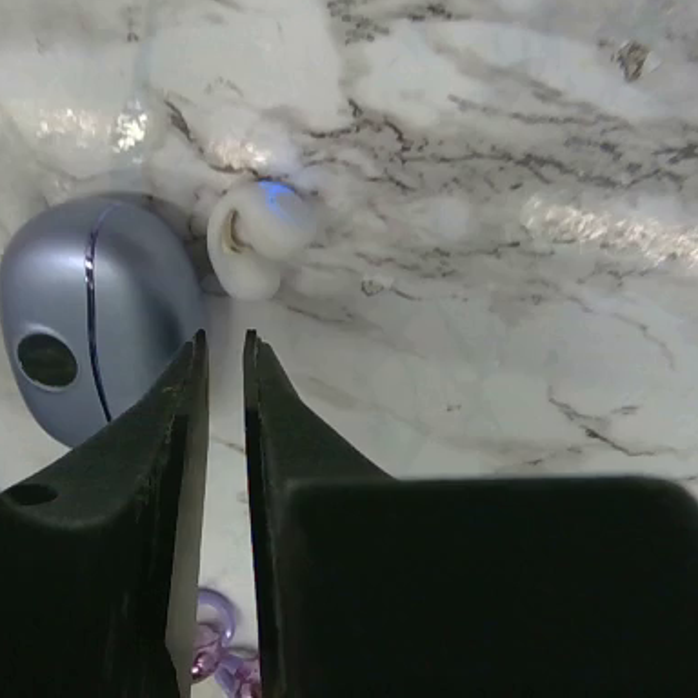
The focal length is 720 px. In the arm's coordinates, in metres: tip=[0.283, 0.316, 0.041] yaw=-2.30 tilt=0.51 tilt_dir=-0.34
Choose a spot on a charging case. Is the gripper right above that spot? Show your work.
Charging case: pixel (99, 317)
Where the gripper would land: (254, 303)
Error right in the image ≈ -0.026 m
Error up in the image ≈ 0.009 m
Image right, in the arm's axes = (cos(yaw), sin(yaw)) = (cos(-2.30), sin(-2.30)) = (-0.666, -0.746)
Image up, in the arm's axes = (-sin(yaw), cos(yaw)) = (0.746, -0.666)
Move = error right × image right + error up × image up = -0.026 × (-0.666, -0.746) + 0.009 × (0.746, -0.666) = (0.024, 0.013) m
New position = tip + move = (0.283, 0.316) + (0.024, 0.013) = (0.307, 0.329) m
Distance to move = √(0.024² + 0.013²) = 0.027 m
Lined up (within 0.02 m)? 0.027 ≥ 0.02, so no
